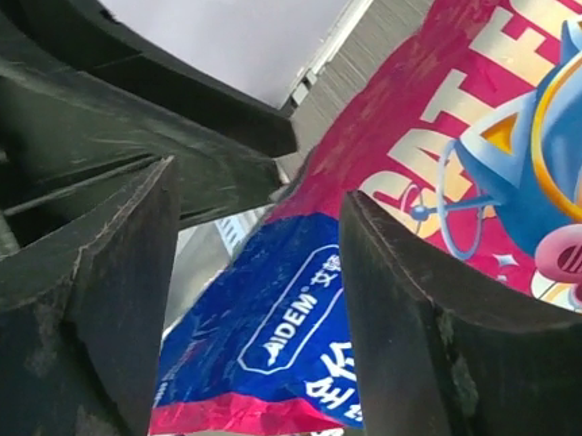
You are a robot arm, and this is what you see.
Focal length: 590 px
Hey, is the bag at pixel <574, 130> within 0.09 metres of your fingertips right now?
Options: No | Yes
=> No
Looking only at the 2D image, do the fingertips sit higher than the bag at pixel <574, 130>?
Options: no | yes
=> no
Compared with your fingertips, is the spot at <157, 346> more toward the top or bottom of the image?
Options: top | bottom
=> bottom
